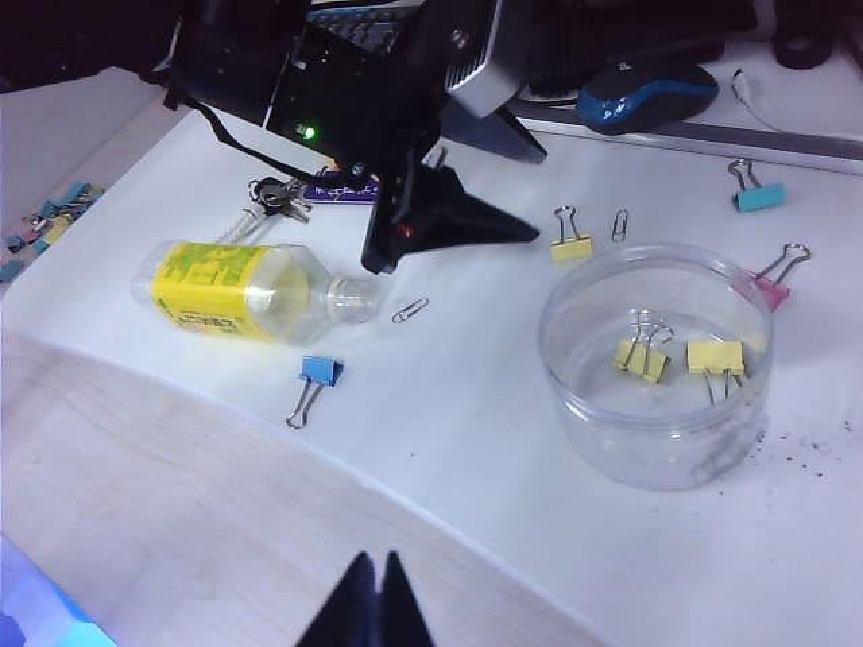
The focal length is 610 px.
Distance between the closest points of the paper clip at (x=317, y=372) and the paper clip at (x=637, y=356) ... 6.7 inches
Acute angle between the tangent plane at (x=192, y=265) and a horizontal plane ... 4 deg
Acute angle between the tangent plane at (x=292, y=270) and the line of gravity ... 60 deg
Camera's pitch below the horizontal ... 49 deg
